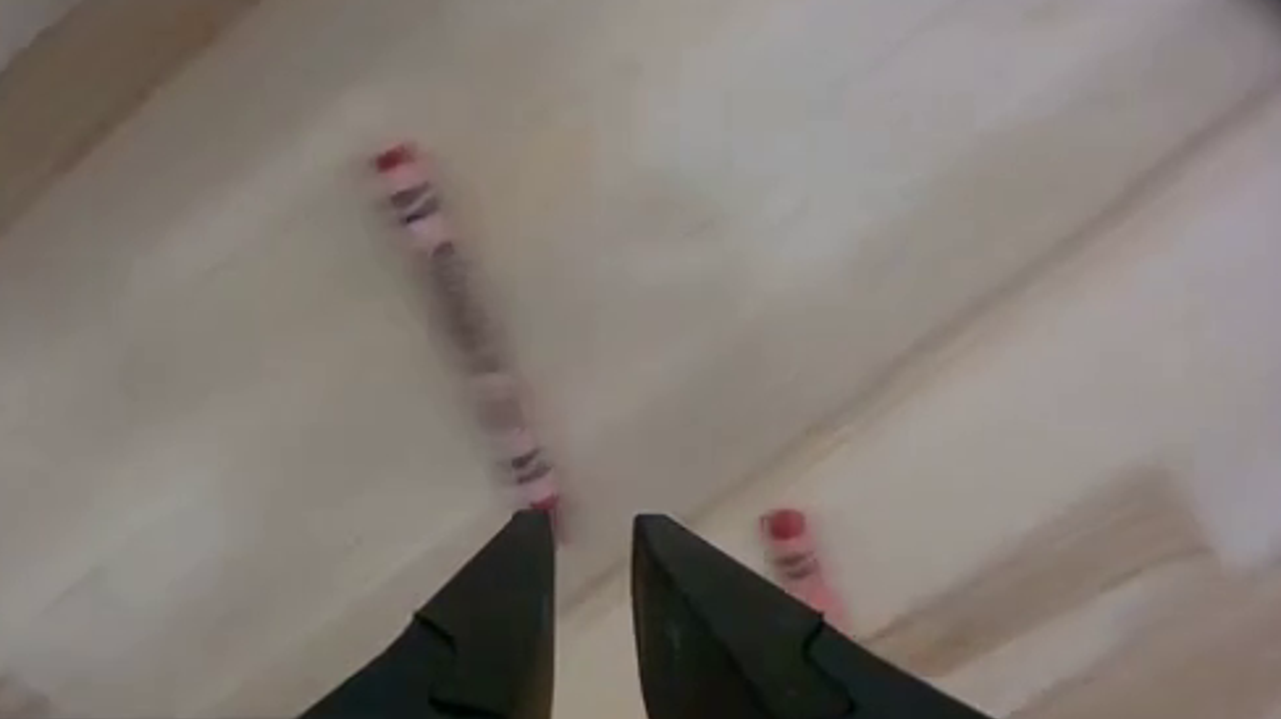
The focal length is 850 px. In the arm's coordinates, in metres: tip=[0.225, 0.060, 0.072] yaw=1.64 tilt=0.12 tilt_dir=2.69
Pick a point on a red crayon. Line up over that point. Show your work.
Red crayon: pixel (465, 326)
Where the gripper would land: (545, 398)
Error right in the picture ~ -0.018 m
Error up in the picture ~ 0.016 m
Picture right, in the arm's axes = (cos(yaw), sin(yaw)) = (cos(1.64), sin(1.64)) = (-0.069, 0.998)
Picture up, in the arm's axes = (-sin(yaw), cos(yaw)) = (-0.998, -0.069)
Move = error right * picture right + error up * picture up = -0.018 * (-0.069, 0.998) + 0.016 * (-0.998, -0.069) = (-0.015, -0.019) m
Goal = tip + move = (0.225, 0.060) + (-0.015, -0.019) = (0.210, 0.041) m
Distance to move = sqrt((-0.015)**2 + (-0.019)**2) = 0.024 m
Lined up already (within 0.02 m)? 0.024 >= 0.02, so no
